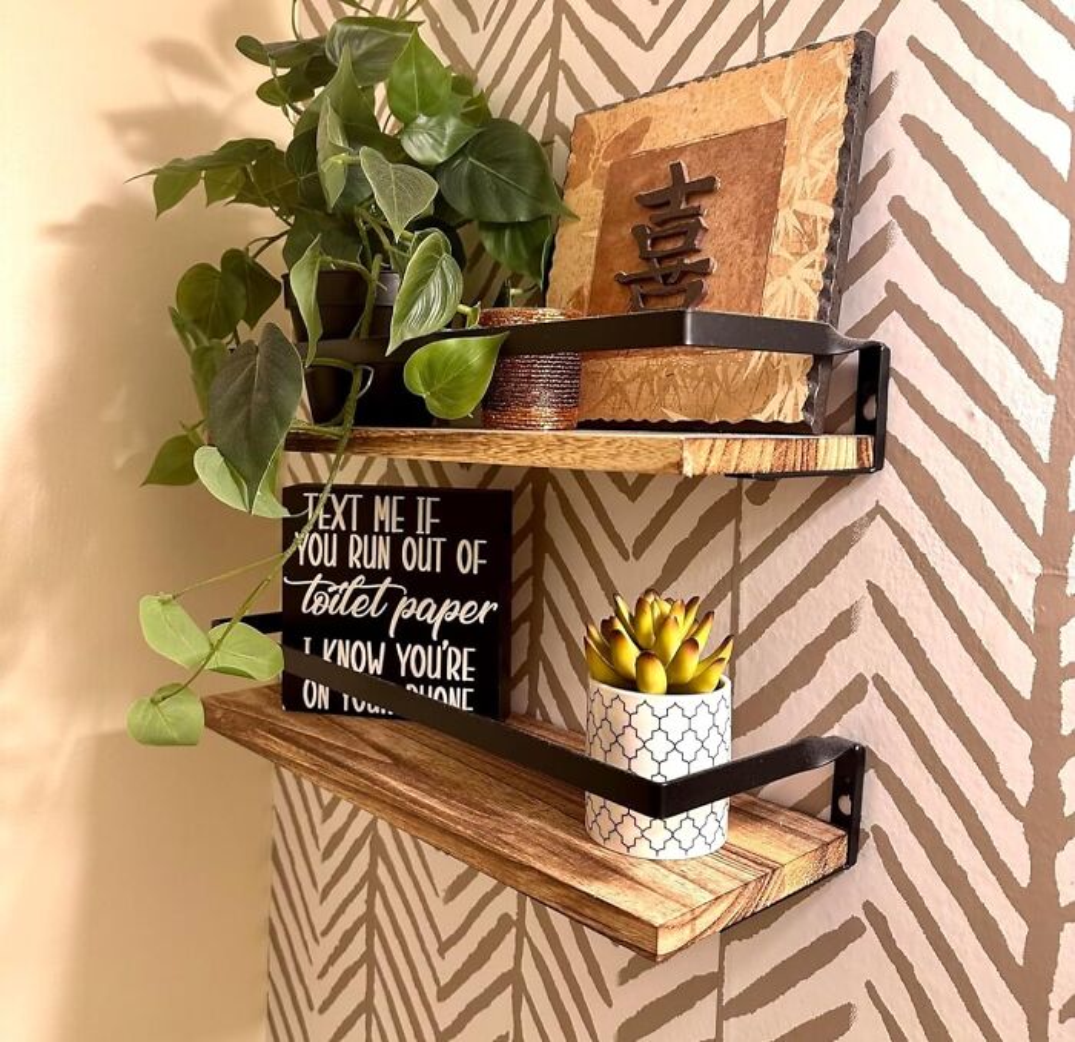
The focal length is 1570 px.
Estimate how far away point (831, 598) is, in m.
0.859
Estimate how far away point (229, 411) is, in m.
0.838
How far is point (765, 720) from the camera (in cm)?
89.5
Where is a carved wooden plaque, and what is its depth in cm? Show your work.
Pixel: (714, 229)
Endpoints: (641, 420), (785, 54)
Span in the image = √((785 - 641)² + (420 - 54)²) = 393 px
Actual span ≈ 21.7 cm
Distance from the camera = focal length · actual span / span in the image = 1570 · 21.7 / 393 = 86.7 cm
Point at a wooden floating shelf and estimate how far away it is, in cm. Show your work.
Pixel: (536, 824)
Endpoints: (209, 718), (836, 870)
Span in the image = √((836 - 209)² + (870 - 718)²) = 645 px
Actual span ≈ 35.4 cm
Distance from the camera = focal length · actual span / span in the image = 1570 · 35.4 / 645 = 86.2 cm
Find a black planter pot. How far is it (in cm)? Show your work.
Pixel: (341, 328)
Endpoints: (327, 272), (383, 426)
Span in the image = √((383 - 327)² + (426 - 272)²) = 164 px
Actual span ≈ 10.0 cm
Distance from the camera = focal length · actual span / span in the image = 1570 · 10.0 / 164 = 95.7 cm
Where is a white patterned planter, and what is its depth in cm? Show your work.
Pixel: (662, 759)
Endpoints: (658, 695), (659, 859)
Span in the image = √((659 - 658)² + (859 - 695)²) = 164 px
Actual span ≈ 8.6 cm
Distance from the camera = focal length · actual span / span in the image = 1570 · 8.6 / 164 = 82.3 cm
